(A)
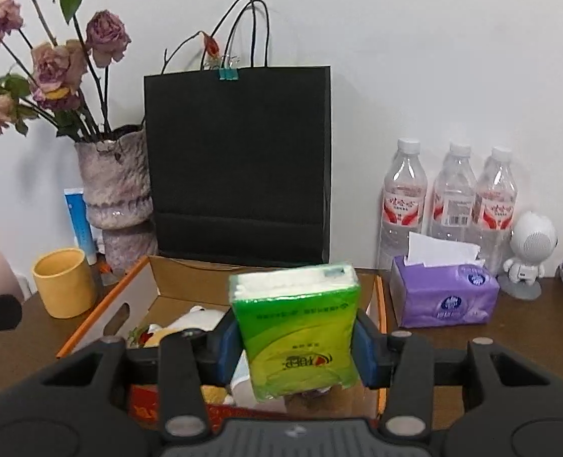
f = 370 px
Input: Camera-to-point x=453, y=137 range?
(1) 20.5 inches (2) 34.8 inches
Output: 1
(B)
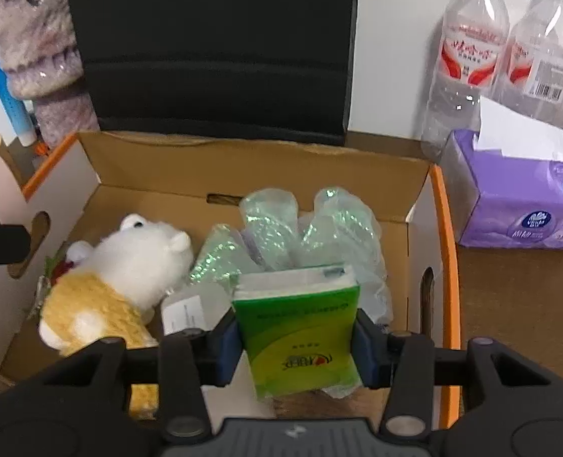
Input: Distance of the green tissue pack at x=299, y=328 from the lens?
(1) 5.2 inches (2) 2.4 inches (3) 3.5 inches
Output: 1
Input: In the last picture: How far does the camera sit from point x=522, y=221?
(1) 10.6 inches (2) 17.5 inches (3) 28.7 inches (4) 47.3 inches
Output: 1
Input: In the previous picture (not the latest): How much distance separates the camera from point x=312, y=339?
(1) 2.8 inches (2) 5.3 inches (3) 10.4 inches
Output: 2
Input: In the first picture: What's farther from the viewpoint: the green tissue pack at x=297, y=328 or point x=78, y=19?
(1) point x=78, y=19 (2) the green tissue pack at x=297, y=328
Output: 1
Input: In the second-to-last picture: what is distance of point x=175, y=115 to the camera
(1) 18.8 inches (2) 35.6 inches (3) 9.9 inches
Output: 1
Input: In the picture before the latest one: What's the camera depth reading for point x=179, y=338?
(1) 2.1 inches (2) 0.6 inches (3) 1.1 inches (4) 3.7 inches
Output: 4
